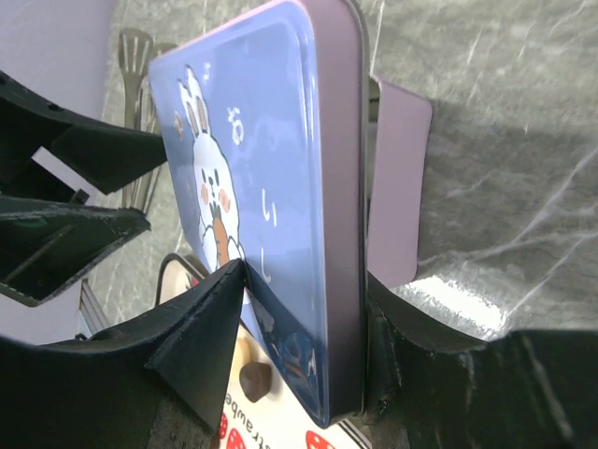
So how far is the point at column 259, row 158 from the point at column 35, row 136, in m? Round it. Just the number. 0.21
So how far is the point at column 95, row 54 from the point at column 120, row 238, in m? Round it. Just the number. 0.59
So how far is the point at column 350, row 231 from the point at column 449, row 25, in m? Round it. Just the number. 0.18
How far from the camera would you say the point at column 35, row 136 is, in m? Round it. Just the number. 0.23
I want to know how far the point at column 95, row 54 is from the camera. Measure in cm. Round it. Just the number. 63
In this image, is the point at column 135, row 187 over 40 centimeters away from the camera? Yep.
